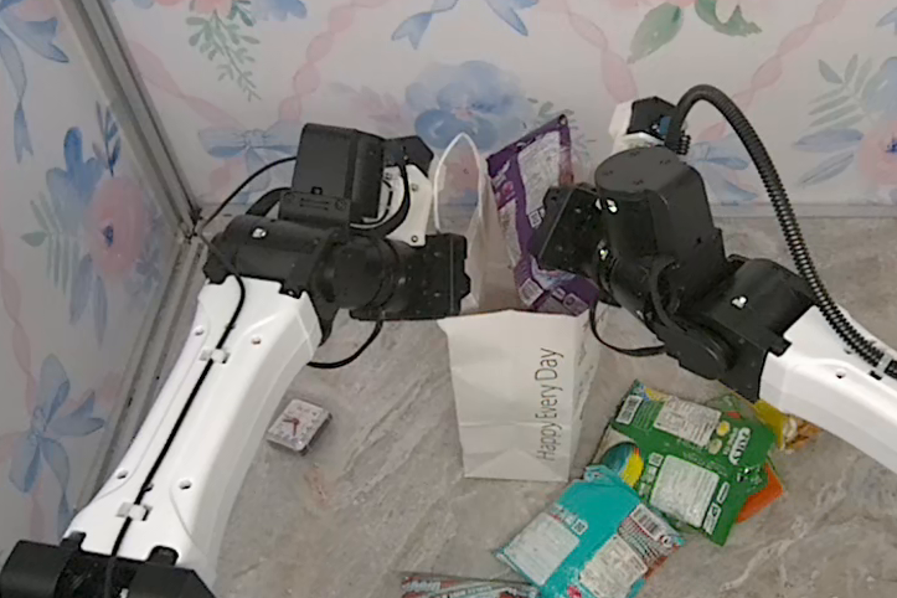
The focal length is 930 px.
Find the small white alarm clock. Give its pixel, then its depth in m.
(302, 423), 0.998 m
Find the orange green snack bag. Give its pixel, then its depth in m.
(773, 490), 0.960 m
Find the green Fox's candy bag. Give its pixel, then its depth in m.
(699, 460), 0.946 m
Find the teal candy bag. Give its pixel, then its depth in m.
(597, 550), 0.896 m
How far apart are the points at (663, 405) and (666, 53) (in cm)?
41.6
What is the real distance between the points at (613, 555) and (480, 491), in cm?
16.5
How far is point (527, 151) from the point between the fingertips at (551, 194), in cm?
6.1
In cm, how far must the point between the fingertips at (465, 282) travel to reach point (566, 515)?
25.9
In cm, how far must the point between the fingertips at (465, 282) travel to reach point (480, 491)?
26.1
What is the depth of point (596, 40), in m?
1.076
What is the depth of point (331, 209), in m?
0.625
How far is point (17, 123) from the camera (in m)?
0.912
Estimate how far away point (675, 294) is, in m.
0.606
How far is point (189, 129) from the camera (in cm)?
116.2
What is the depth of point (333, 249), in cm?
58.2
